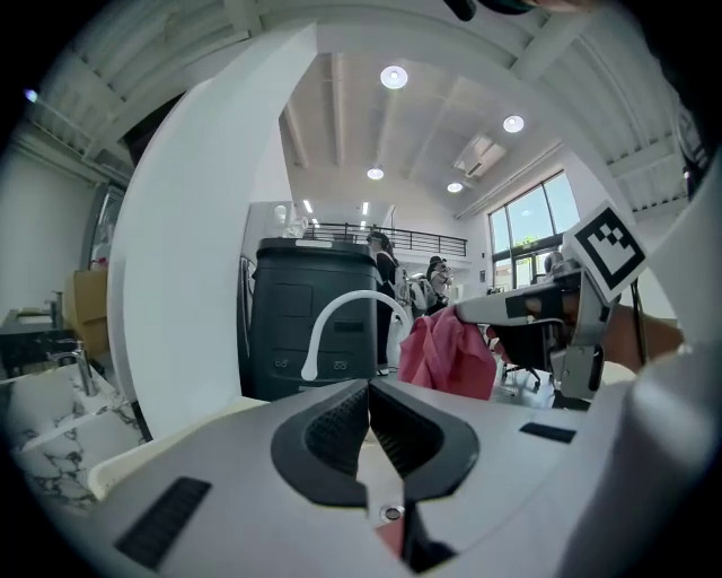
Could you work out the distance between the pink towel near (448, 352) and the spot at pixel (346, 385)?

125 millimeters

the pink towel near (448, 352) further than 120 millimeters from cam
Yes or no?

Yes

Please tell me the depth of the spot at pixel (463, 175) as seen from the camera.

4665 millimeters

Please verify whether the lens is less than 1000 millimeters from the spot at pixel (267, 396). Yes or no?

Yes

